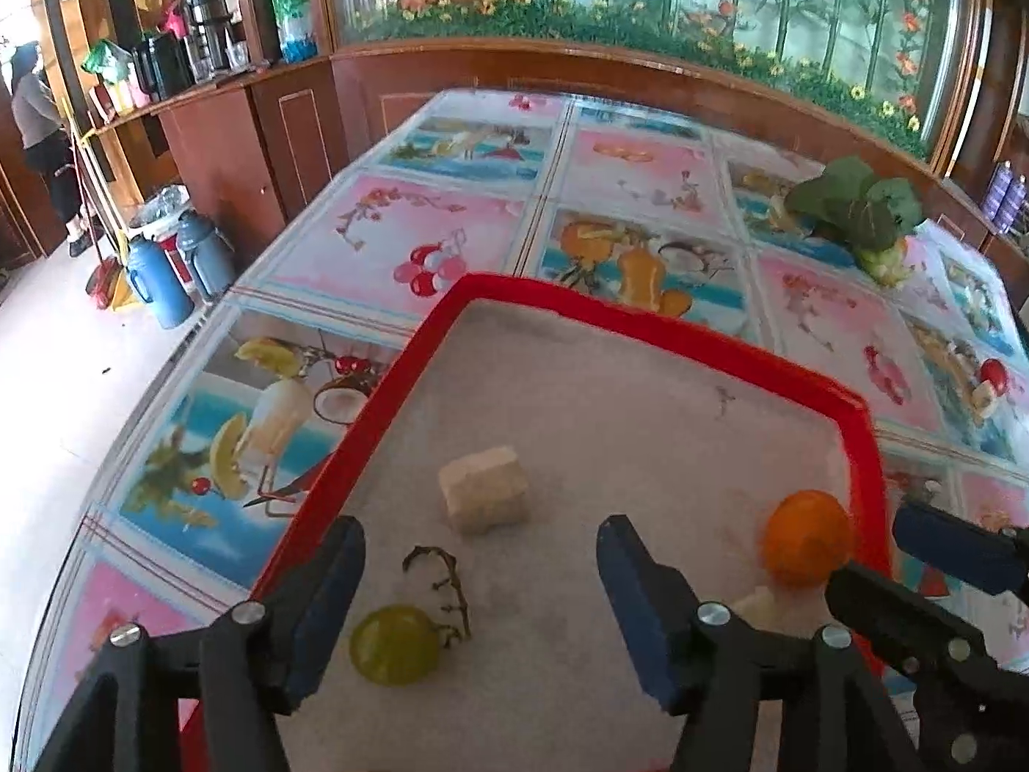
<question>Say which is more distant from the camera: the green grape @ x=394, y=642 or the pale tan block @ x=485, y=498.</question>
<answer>pale tan block</answer>
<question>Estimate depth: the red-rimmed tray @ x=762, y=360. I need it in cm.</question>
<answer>16.3</answer>
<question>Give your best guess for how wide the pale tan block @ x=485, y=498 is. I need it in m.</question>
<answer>0.027</answer>
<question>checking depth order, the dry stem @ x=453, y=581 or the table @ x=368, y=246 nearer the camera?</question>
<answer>dry stem</answer>
